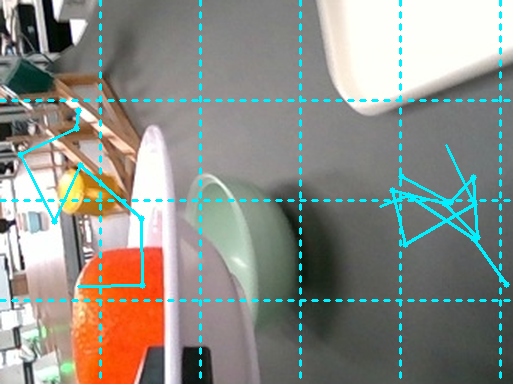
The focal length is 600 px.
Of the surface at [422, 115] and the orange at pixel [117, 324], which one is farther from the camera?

the surface at [422, 115]

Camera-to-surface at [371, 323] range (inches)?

15.8 inches

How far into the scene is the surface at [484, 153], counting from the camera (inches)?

11.8 inches

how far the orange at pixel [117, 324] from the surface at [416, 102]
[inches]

8.4 inches

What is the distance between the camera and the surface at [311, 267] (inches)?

18.3 inches

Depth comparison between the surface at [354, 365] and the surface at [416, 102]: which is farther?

the surface at [354, 365]

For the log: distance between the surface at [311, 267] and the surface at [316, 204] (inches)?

2.1 inches

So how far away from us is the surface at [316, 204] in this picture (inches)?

17.5 inches

